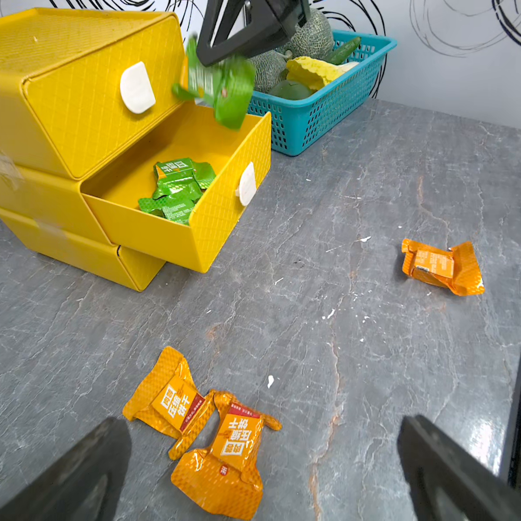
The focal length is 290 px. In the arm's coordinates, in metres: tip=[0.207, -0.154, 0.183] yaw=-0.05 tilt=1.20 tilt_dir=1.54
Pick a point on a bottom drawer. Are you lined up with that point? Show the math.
Bottom drawer: pixel (122, 265)
Going straight down, the gripper lands at: (273, 495)
Gap right in the picture ≈ -0.158 m
Gap up in the picture ≈ 0.185 m
Picture right, in the arm's axes = (cos(yaw), sin(yaw)) = (cos(-0.05), sin(-0.05)) = (0.999, -0.050)
Picture up, in the arm's axes = (-sin(yaw), cos(yaw)) = (0.050, 0.999)
Move = gap right × picture right + gap up × picture up = -0.158 × (0.999, -0.050) + 0.185 × (0.050, 0.999) = (-0.149, 0.193) m
Goal = tip + move = (0.207, -0.154) + (-0.149, 0.193) = (0.058, 0.039) m
Length of the move = √((-0.149)² + 0.193²) = 0.244 m
Lined up (within 0.02 m)? 0.244 ≥ 0.02, so no
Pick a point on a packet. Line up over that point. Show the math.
Packet: pixel (449, 270)
Going straight down, the gripper lands at: (273, 495)
Gap right in the picture ≈ 0.210 m
Gap up in the picture ≈ 0.192 m
Picture right, in the arm's axes = (cos(yaw), sin(yaw)) = (cos(-0.05), sin(-0.05)) = (0.999, -0.050)
Picture up, in the arm's axes = (-sin(yaw), cos(yaw)) = (0.050, 0.999)
Move = gap right × picture right + gap up × picture up = 0.210 × (0.999, -0.050) + 0.192 × (0.050, 0.999) = (0.219, 0.181) m
Goal = tip + move = (0.207, -0.154) + (0.219, 0.181) = (0.426, 0.027) m
Length of the move = √(0.219² + 0.181²) = 0.284 m
Lined up before moving (within 0.02 m)? 0.284 ≥ 0.02, so no
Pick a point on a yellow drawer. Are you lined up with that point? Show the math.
Yellow drawer: pixel (9, 87)
Going straight down, the gripper lands at: (273, 495)
Gap right in the picture ≈ -0.172 m
Gap up in the picture ≈ 0.191 m
Picture right, in the arm's axes = (cos(yaw), sin(yaw)) = (cos(-0.05), sin(-0.05)) = (0.999, -0.050)
Picture up, in the arm's axes = (-sin(yaw), cos(yaw)) = (0.050, 0.999)
Move = gap right × picture right + gap up × picture up = -0.172 × (0.999, -0.050) + 0.191 × (0.050, 0.999) = (-0.162, 0.199) m
Goal = tip + move = (0.207, -0.154) + (-0.162, 0.199) = (0.045, 0.045) m
Length of the move = √((-0.162)² + 0.199²) = 0.257 m
Lined up (within 0.02 m)? 0.257 ≥ 0.02, so no
